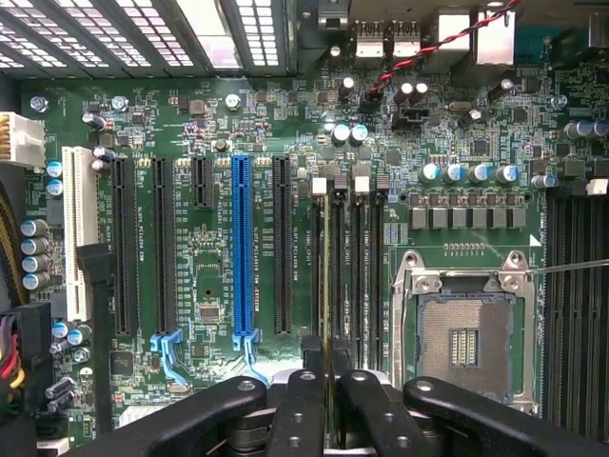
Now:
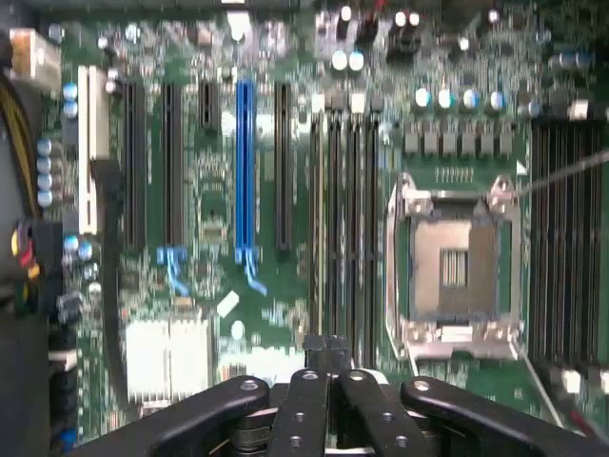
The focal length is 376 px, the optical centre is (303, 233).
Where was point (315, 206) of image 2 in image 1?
[317, 285]
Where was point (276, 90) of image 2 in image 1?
[274, 165]
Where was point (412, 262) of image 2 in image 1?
[420, 341]
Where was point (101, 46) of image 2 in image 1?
[86, 121]
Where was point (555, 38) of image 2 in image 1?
[571, 102]
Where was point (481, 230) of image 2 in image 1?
[492, 308]
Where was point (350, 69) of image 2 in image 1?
[353, 138]
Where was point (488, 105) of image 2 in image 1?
[500, 175]
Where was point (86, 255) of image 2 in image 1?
[76, 340]
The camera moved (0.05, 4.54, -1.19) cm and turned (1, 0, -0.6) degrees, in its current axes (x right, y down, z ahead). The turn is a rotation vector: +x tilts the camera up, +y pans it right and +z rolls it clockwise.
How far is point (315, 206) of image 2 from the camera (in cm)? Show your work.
Same point in image 1: (317, 285)
Lens distortion: small
Without the rotation = (317, 285) rotated by (-1, 0, 0.6) degrees = (316, 292)
Parallax in y = 292 - 206 = 86 px
Pixels from centre = 292 - 233 = 59 px
Depth = (focal length * move down - pixels from centre * move ahead) / parallax = (376 * 4.54 - 59 * (-1.19)) / 86 = (1707.04 - (-70.21)) / 86 = 1777.25 / 86 = 20.7 cm
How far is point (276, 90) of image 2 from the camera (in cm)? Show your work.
Same point in image 1: (274, 165)
Lens distortion: small
Without the rotation = (274, 165) rotated by (-1, 0, 0.6) degrees = (275, 171)
Parallax in y = 171 - 90 = 81 px
Pixels from centre = 171 - 233 = -62 px
Depth = (focal length * move down - pixels from centre * move ahead) / parallax = (376 * 4.54 - (-62) * (-1.19)) / 81 = (1707.04 - 73.78) / 81 = 1633.26 / 81 = 20.2 cm
